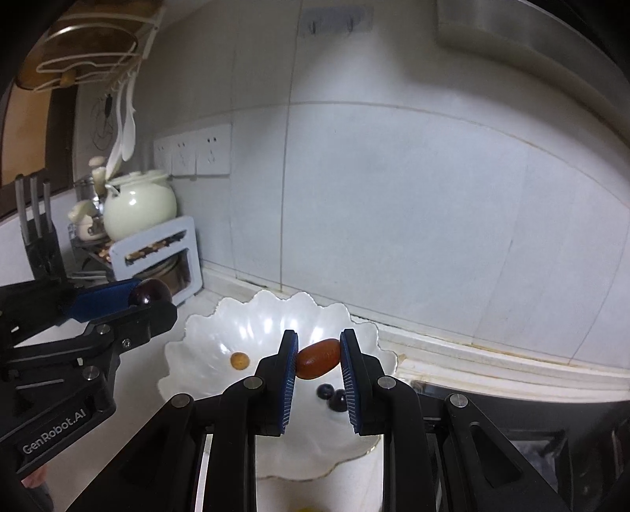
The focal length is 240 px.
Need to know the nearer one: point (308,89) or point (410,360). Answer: Point (308,89).
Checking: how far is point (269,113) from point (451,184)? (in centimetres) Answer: Approx. 27 cm.
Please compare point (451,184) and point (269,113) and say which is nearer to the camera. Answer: Point (451,184).
